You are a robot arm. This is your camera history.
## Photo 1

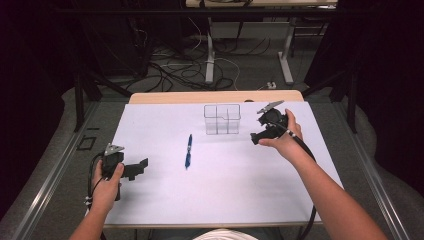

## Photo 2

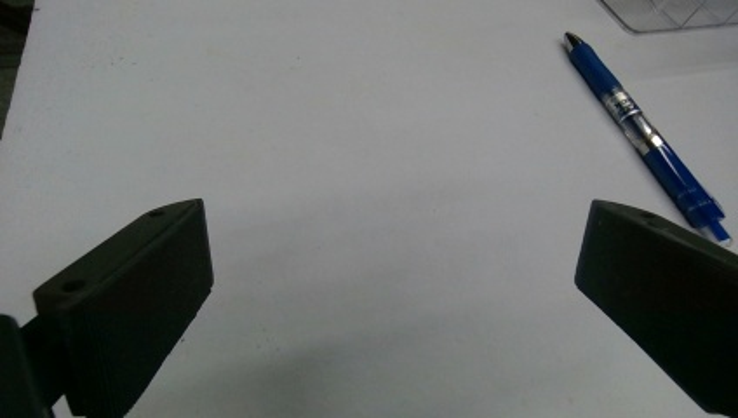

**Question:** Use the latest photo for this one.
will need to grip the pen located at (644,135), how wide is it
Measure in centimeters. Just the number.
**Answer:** 1.3

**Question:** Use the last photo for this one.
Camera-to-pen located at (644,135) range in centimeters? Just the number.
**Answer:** 19.6

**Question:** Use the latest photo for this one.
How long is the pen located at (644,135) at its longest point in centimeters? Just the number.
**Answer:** 14.2

